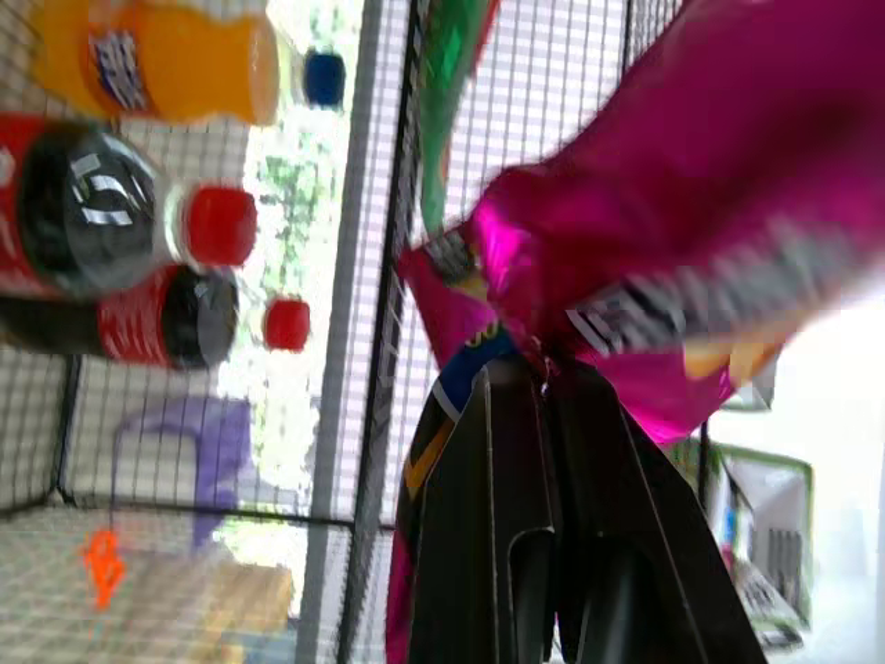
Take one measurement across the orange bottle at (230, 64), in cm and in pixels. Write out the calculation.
Real span ≈ 15.1 cm
Opposite edges: (37, 53), (343, 71)
Apparent span = sqrt((343 - 37)^2 + (71 - 53)^2) = 307 px
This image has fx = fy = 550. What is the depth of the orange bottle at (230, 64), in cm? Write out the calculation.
Distance from the camera = focal length * real span / apparent span = 550 * 15.1 / 307 = 27.1 cm
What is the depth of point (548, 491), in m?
0.063
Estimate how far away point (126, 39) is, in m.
0.253
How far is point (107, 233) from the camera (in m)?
0.183
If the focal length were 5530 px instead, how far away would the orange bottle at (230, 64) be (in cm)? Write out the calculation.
Distance from the camera = focal length * real span / apparent span = 5530 * 15.1 / 307 = 272.0 cm
